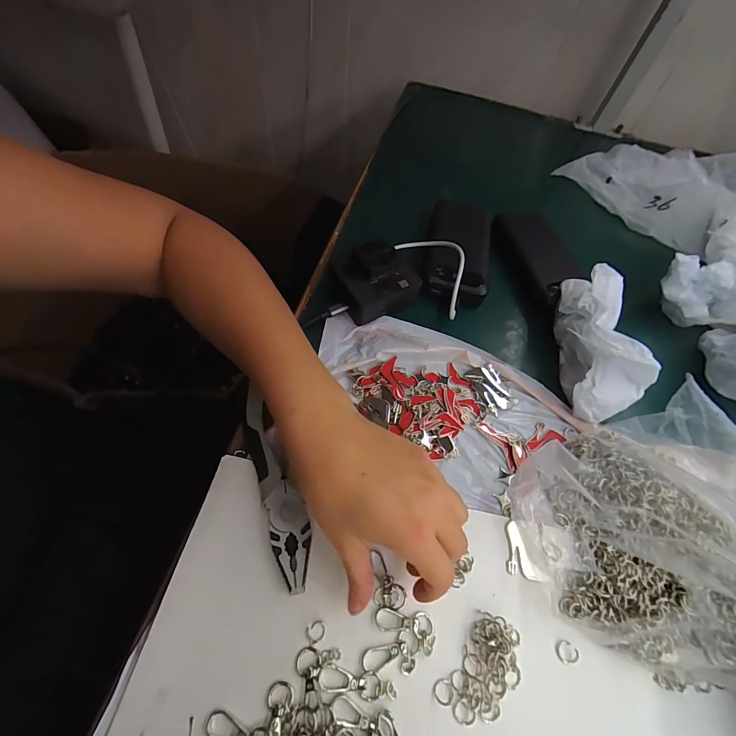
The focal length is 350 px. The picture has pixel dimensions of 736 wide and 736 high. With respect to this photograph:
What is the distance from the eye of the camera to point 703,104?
0.632 meters

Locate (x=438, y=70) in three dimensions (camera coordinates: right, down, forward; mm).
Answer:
(129, -549, 651)

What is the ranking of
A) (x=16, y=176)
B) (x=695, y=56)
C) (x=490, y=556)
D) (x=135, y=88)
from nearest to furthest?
(x=16, y=176), (x=490, y=556), (x=695, y=56), (x=135, y=88)

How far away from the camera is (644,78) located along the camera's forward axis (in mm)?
580

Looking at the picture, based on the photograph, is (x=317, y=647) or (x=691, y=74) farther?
(x=691, y=74)

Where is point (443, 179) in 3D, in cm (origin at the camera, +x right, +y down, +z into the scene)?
(17.9, -44.4, 83.4)

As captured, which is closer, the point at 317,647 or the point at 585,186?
the point at 317,647

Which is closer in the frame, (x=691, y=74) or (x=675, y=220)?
(x=675, y=220)

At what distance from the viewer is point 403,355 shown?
1.127ft

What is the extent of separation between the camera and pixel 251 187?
0.789 metres

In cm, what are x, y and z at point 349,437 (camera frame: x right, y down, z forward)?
(-1.1, 4.1, 21.0)

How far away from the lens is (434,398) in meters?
0.328

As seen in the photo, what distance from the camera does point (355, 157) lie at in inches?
33.79

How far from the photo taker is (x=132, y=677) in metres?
0.213

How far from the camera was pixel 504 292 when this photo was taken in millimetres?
453

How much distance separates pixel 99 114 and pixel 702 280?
114.9 centimetres

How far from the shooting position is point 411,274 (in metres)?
0.375

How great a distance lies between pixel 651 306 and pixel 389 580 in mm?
457

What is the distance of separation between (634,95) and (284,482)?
32.32 inches

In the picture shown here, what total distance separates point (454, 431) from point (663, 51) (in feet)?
2.336

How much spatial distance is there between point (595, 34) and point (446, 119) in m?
0.320

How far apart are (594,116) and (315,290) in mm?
637

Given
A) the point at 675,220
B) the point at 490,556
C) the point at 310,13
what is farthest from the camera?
the point at 310,13
